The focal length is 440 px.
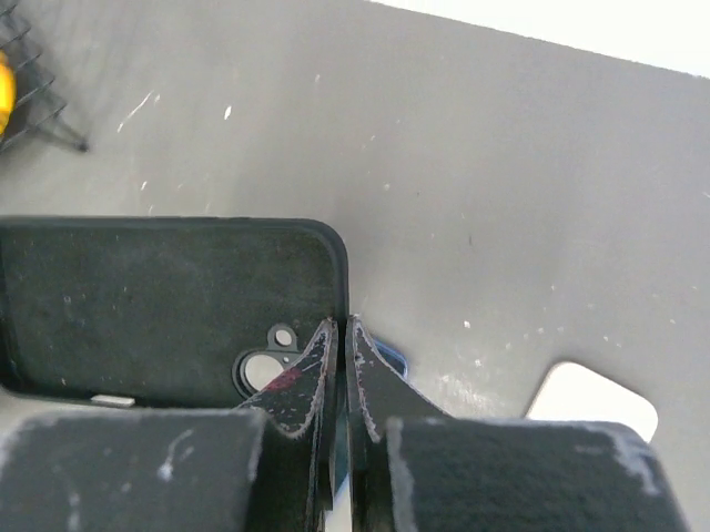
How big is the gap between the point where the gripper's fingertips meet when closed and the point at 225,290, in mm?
47

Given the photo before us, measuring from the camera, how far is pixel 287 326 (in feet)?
0.529

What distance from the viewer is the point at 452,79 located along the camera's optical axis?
13.14 inches

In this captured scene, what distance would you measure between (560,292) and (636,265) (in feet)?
0.190

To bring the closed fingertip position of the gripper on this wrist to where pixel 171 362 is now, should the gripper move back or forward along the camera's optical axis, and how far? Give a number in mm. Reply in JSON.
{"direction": "forward", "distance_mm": 19}

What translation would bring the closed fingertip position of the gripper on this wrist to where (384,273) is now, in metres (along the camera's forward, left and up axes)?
(0.179, -0.026, 0.018)

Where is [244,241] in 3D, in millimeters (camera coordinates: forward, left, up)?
(155, 39, 10)

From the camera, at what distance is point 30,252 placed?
0.162 metres

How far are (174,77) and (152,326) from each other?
0.268 metres

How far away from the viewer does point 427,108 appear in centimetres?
33.4

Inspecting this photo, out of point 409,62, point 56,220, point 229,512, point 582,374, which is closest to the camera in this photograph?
point 229,512

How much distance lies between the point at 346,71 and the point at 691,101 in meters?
0.259

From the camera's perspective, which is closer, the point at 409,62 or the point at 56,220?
the point at 56,220

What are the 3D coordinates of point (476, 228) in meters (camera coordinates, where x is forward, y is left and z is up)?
(0.325, -0.091, 0.031)

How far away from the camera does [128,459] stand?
3.2 centimetres

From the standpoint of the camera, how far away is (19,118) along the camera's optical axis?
0.355 m

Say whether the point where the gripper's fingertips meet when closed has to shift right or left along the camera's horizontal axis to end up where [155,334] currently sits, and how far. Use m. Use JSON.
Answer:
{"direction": "left", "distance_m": 0.072}

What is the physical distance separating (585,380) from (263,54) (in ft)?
1.139

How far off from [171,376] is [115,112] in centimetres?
28.2

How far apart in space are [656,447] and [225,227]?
1.090 feet

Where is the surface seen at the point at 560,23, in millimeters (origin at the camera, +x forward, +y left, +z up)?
(326, -157, 187)

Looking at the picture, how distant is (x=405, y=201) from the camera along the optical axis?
0.331 m

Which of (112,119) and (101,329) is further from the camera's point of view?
(112,119)

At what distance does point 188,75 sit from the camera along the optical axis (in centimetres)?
35.1

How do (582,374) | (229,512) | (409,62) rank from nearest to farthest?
(229,512), (582,374), (409,62)

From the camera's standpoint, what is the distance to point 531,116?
0.327 meters

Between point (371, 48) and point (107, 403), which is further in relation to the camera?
point (371, 48)
